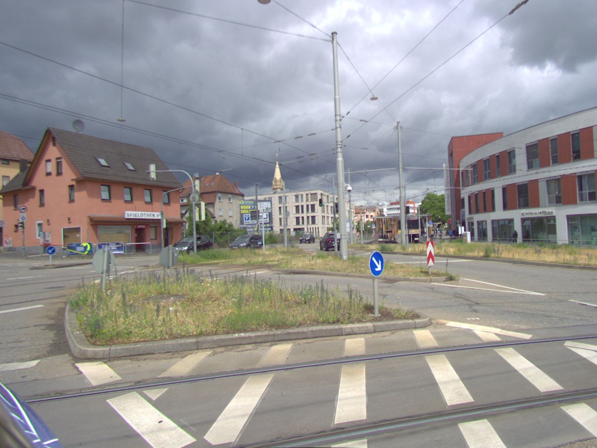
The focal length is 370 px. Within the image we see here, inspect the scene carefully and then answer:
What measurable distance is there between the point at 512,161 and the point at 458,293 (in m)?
39.8

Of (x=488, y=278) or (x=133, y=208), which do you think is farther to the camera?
(x=133, y=208)

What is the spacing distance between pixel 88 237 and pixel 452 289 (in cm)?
3084

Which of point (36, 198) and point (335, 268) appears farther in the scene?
point (36, 198)

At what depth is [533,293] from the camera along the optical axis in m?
8.83

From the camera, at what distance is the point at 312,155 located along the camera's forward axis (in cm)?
1820

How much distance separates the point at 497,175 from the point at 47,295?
154 feet

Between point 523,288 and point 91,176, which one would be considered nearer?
point 523,288

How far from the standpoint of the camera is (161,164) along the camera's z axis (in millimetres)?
41797

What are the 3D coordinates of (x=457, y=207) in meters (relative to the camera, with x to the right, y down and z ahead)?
(25.62, -2.52, 58.71)

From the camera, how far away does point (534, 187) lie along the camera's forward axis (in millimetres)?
38571

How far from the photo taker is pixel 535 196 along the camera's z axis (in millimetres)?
38594

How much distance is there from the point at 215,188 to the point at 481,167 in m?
52.7

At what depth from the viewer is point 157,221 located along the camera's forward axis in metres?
37.1

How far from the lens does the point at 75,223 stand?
3256 centimetres

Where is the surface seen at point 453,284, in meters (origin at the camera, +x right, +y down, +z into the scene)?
(4.52, 1.70, 10.61)

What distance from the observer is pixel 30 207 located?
35970mm

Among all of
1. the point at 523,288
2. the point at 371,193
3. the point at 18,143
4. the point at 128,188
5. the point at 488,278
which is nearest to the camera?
the point at 523,288

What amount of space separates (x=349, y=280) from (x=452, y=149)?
180 ft

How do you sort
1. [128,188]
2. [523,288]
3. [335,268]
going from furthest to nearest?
[128,188], [335,268], [523,288]

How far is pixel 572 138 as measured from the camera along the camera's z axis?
34812 mm

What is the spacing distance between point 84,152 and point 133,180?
4.51 meters

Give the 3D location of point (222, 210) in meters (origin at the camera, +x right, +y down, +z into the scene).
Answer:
(-16.03, -2.90, 80.19)
